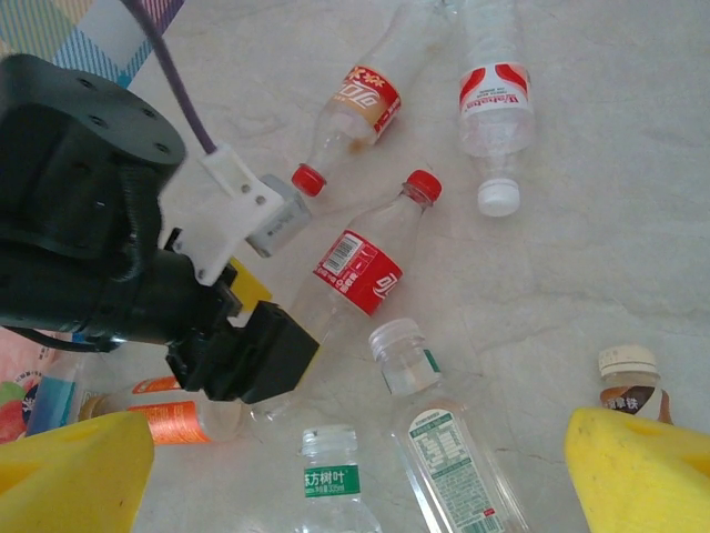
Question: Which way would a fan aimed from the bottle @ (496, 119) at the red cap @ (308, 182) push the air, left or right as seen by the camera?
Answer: left

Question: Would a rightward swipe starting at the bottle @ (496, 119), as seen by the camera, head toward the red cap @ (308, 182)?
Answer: no

